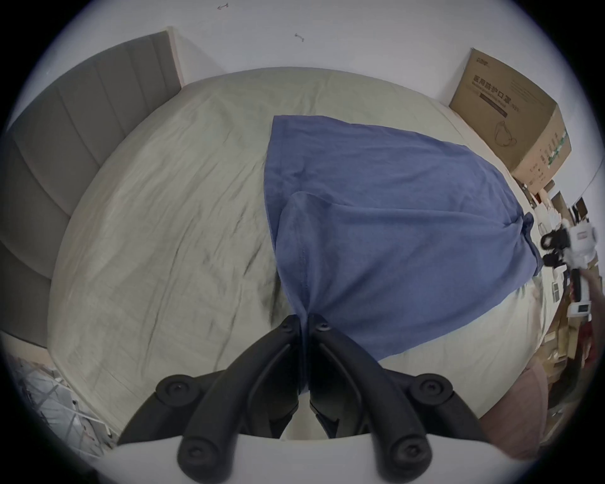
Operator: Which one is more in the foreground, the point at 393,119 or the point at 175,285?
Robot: The point at 175,285.
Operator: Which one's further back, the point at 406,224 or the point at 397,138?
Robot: The point at 397,138.
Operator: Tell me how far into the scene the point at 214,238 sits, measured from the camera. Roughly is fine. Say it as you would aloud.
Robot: Sixteen centimetres.
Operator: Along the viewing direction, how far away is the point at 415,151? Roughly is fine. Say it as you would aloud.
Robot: Twenty-five centimetres.
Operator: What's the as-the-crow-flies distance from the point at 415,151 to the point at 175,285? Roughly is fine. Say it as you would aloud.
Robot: Forty centimetres.
